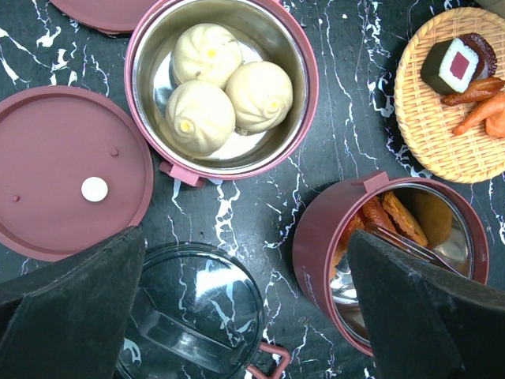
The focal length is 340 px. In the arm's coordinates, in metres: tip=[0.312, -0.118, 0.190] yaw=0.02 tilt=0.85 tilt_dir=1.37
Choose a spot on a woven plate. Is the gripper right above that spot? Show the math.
Woven plate: pixel (466, 158)
Going straight down, the gripper lands at: (203, 202)
Error right in the picture: about 0.279 m
Error up in the picture: about 0.043 m
Picture right, in the arm's axes = (cos(yaw), sin(yaw)) = (cos(0.02), sin(0.02)) = (1.000, 0.020)
Picture up, in the arm's axes = (-sin(yaw), cos(yaw)) = (-0.020, 1.000)
Move = error right * picture right + error up * picture up = 0.279 * (1.000, 0.020) + 0.043 * (-0.020, 1.000) = (0.278, 0.049) m
Target = tip + move = (0.312, -0.118) + (0.278, 0.049) = (0.590, -0.069) m
Length of the move = sqrt(0.278^2 + 0.049^2) = 0.282 m
Lined up (within 0.02 m)? 0.282 >= 0.02, so no
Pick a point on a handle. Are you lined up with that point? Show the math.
Handle: pixel (267, 347)
Going straight down, the gripper lands at: (203, 202)
Error right in the picture: about 0.061 m
Error up in the picture: about -0.144 m
Picture right, in the arm's axes = (cos(yaw), sin(yaw)) = (cos(0.02), sin(0.02)) = (1.000, 0.020)
Picture up, in the arm's axes = (-sin(yaw), cos(yaw)) = (-0.020, 1.000)
Move = error right * picture right + error up * picture up = 0.061 * (1.000, 0.020) + (-0.144) * (-0.020, 1.000) = (0.064, -0.143) m
Target = tip + move = (0.312, -0.118) + (0.064, -0.143) = (0.376, -0.261) m
Length of the move = sqrt(0.064^2 + (-0.143)^2) = 0.157 m
Lined up (within 0.02 m)? 0.157 >= 0.02, so no
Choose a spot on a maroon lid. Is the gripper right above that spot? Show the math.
Maroon lid: pixel (55, 138)
Going straight down, the gripper lands at: (203, 202)
Error right in the picture: about -0.123 m
Error up in the picture: about 0.056 m
Picture right, in the arm's axes = (cos(yaw), sin(yaw)) = (cos(0.02), sin(0.02)) = (1.000, 0.020)
Picture up, in the arm's axes = (-sin(yaw), cos(yaw)) = (-0.020, 1.000)
Move = error right * picture right + error up * picture up = -0.123 * (1.000, 0.020) + 0.056 * (-0.020, 1.000) = (-0.124, 0.054) m
Target = tip + move = (0.312, -0.118) + (-0.124, 0.054) = (0.188, -0.064) m
Length of the move = sqrt((-0.124)^2 + 0.054^2) = 0.135 m
Lined up (within 0.02 m)? 0.135 >= 0.02, so no
